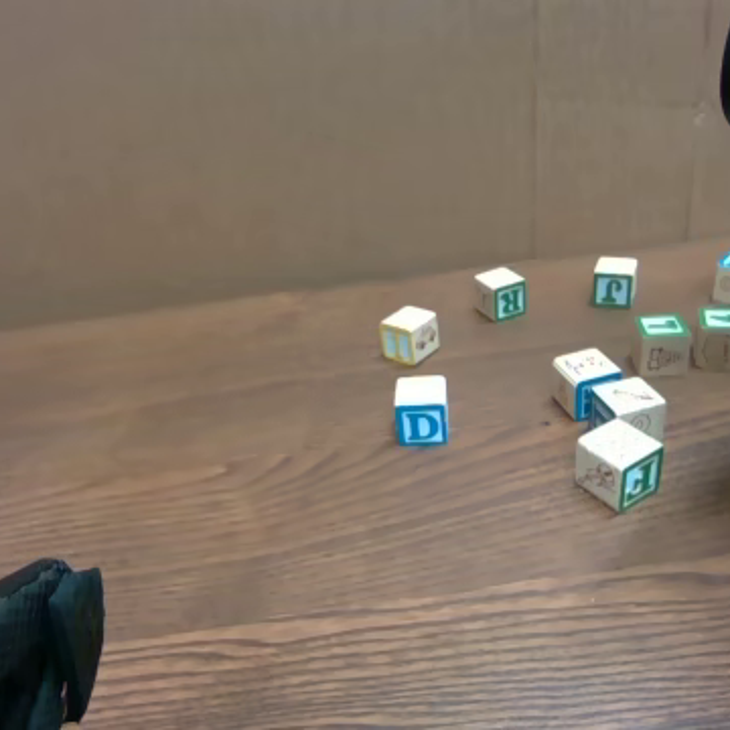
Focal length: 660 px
(1) With zero at the image's left edge, would a horizontal ruler reading at the animal-picture cube seen at (410, 327) exceed one at the blue-faced cube seen at (587, 368)?
Solution: no
(2) If the blue-faced cube seen at (587, 368) slid steadily rightward across the picture while the animal-picture cube seen at (410, 327) stayed put, would their side-to-side gap shrink at first?
Solution: no
